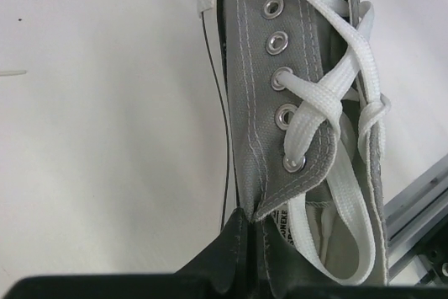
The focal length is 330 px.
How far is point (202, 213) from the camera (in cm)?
26.9
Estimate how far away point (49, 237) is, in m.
0.232
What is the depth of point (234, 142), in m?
0.128
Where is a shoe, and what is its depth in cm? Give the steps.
Pixel: (297, 77)
Opposite edges: (231, 139), (385, 112)
Apparent span = sqrt((385 - 231)**2 + (139 - 112)**2) = 156 px
Actual span ~ 5.8 cm
Depth = focal length * actual span / apparent span = 330 * 5.8 / 156 = 12.3 cm
